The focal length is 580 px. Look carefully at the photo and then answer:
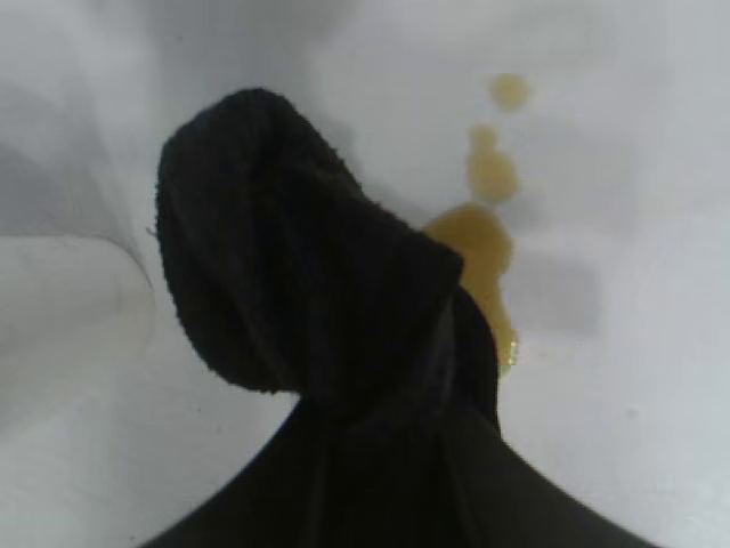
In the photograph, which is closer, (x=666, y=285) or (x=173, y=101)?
(x=666, y=285)

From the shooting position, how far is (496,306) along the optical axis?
17.3 cm

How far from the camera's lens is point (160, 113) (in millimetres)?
199

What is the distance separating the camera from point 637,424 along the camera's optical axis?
0.540ft

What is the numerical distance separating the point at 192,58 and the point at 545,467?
170mm

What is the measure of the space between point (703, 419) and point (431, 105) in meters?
0.12

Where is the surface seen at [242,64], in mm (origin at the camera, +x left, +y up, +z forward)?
(41, 64, 192)

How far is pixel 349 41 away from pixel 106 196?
3.85 inches

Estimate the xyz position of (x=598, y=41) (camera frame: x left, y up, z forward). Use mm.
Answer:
(-65, 62, 167)

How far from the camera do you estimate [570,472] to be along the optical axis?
0.553 ft

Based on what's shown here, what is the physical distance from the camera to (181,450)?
0.675 feet

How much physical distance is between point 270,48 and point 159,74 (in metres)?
0.04

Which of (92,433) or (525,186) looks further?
(92,433)

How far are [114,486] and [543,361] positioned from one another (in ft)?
0.52

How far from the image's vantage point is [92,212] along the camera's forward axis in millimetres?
204

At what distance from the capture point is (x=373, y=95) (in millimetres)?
182

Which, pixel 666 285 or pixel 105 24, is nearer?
pixel 666 285

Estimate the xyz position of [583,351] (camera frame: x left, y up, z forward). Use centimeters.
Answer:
(-6.1, -2.6, 16.8)

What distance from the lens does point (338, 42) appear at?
18.5 centimetres

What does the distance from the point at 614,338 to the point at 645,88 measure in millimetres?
70

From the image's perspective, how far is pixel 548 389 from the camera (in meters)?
0.17
